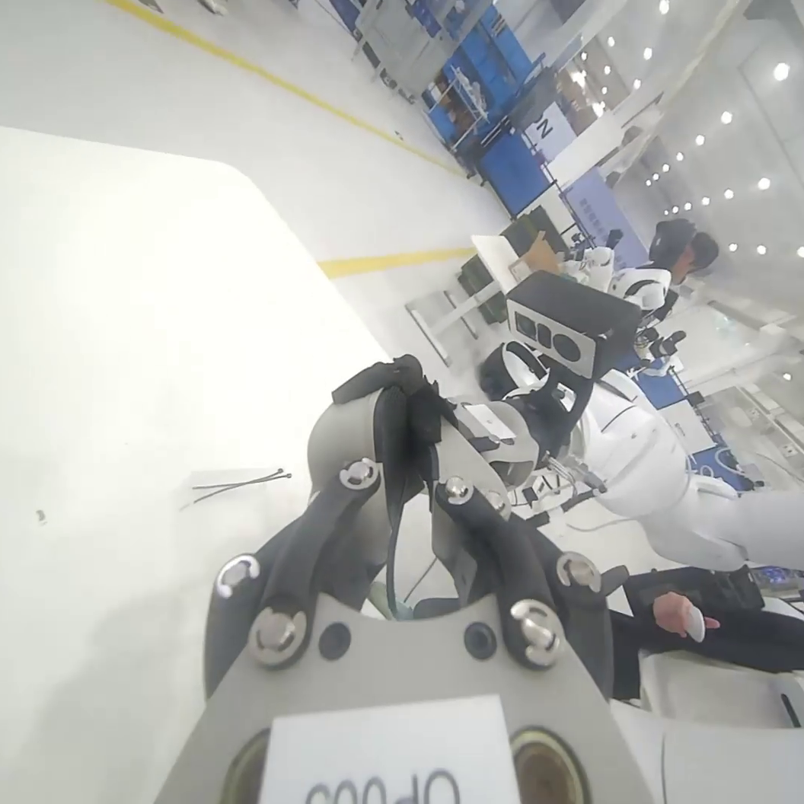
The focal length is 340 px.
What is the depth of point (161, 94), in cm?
149.0
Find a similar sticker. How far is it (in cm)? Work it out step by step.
Location: (385, 753)
Endpoints: (266, 749), (510, 749)
Apparent span = 510 - 266 = 244 px
Real span ≈ 3.4 cm
Distance from the camera = focal length × real span / apparent span = 340 × 3.4 / 244 = 4.7 cm
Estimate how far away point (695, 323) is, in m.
5.720
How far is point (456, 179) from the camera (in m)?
4.949
